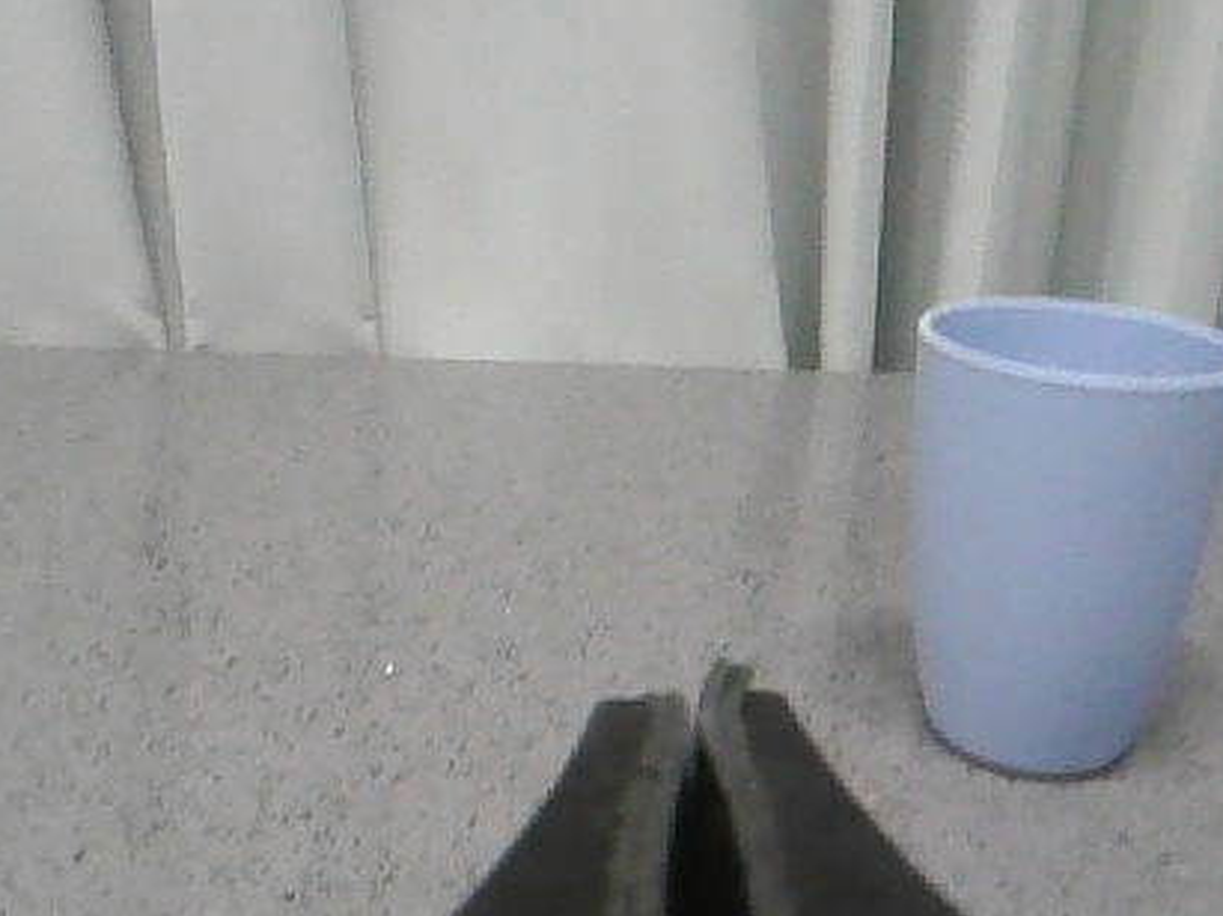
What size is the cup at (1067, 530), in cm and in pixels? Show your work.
Physical size ≈ 12.4 cm
Edges: (1043, 775), (1090, 305)
Apparent size = √((1090 − 1043)² + (775 − 305)²) = 472 px
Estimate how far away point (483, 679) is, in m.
0.399
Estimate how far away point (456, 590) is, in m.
0.451
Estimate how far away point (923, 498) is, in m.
0.364
